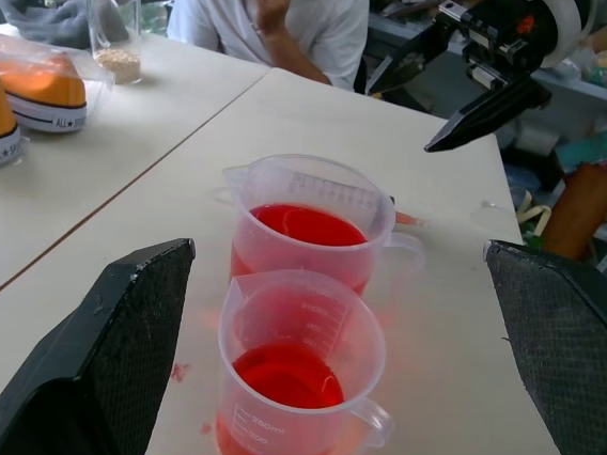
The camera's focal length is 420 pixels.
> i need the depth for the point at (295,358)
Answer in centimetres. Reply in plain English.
Looking through the camera, the point at (295,358) is about 24 cm away.
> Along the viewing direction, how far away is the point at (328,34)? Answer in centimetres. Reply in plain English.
From the lens, the point at (328,34) is about 92 cm away.
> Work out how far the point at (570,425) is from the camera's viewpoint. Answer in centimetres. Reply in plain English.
In camera coordinates, the point at (570,425) has a depth of 7 cm.
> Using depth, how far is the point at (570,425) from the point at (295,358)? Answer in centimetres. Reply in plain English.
Taking depth into account, the point at (570,425) and the point at (295,358) are 18 cm apart.
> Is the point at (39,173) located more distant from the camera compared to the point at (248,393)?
Yes
